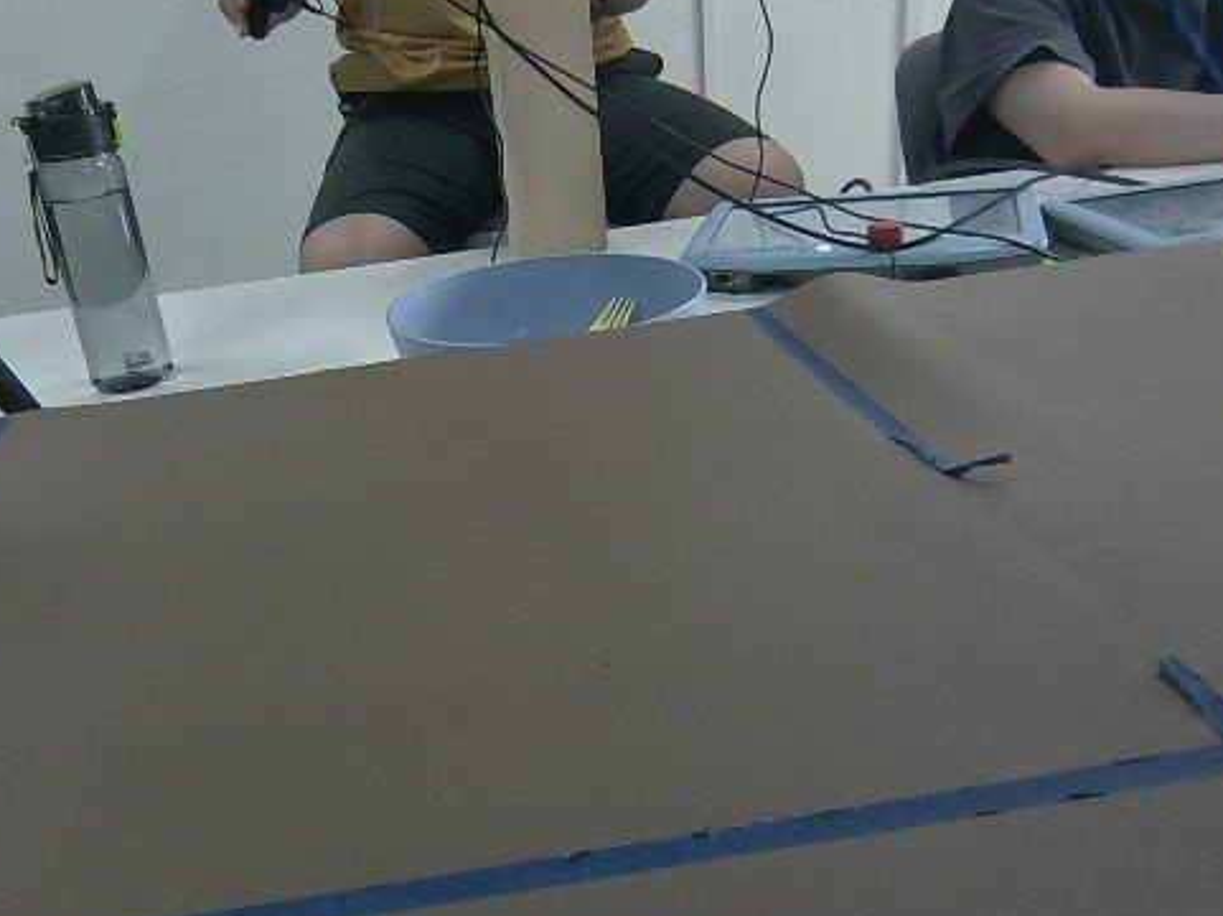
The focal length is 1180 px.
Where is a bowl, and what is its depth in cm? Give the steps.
Position in the image: (530, 298)
Edges: (387, 322), (699, 272)
Size in pixels = √((699 - 387)² + (322 - 272)²) = 316 px
Physical size ≈ 19.6 cm
Distance = focal length × physical size / size in pixels = 1180 × 19.6 / 316 = 73.2 cm
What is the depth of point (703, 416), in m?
0.51
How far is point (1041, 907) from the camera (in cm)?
24.9
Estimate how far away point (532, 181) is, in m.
1.17
